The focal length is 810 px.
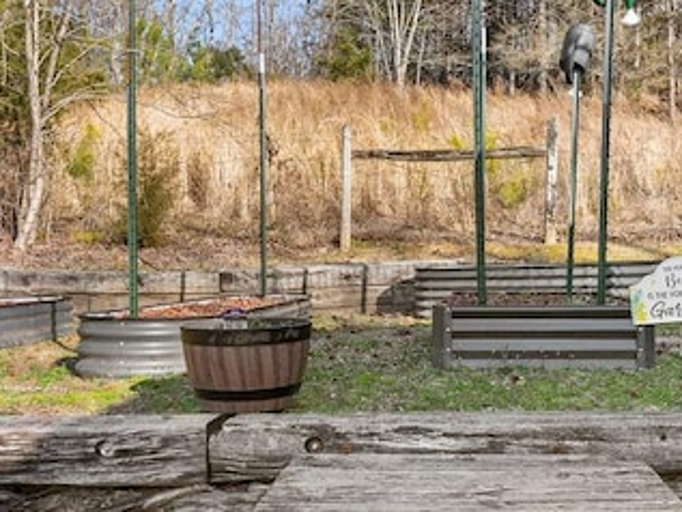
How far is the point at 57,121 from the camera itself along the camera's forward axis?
12582mm

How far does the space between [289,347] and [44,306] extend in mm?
4185

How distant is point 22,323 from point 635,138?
11.7 meters

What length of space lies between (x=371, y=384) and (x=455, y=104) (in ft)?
43.1

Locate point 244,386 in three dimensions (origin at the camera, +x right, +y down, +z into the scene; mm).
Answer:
(-422, 586, 3721)

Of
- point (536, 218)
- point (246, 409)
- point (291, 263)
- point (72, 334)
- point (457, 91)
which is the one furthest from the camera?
point (457, 91)

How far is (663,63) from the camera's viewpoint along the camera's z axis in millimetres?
22629

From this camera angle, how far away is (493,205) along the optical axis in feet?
44.1

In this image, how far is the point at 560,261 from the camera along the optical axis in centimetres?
997

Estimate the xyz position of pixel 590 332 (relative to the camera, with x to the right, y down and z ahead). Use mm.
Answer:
(1604, 492, 5029)

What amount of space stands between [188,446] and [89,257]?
27.5 feet

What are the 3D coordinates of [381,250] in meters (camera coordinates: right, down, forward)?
(0.59, -0.07, 11.24)

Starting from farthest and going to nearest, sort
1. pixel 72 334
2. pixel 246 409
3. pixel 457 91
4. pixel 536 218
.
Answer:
1. pixel 457 91
2. pixel 536 218
3. pixel 72 334
4. pixel 246 409

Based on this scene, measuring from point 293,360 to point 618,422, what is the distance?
1.70 metres

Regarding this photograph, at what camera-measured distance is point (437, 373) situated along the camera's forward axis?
16.6ft

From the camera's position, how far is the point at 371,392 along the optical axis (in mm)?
4548

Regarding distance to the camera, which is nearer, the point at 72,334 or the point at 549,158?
the point at 72,334

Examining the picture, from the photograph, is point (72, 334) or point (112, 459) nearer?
point (112, 459)

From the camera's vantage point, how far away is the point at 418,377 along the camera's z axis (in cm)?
494

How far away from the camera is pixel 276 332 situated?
3.68 m

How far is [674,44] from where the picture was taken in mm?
22011

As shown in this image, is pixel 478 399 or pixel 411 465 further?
pixel 478 399

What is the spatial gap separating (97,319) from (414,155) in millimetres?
6204
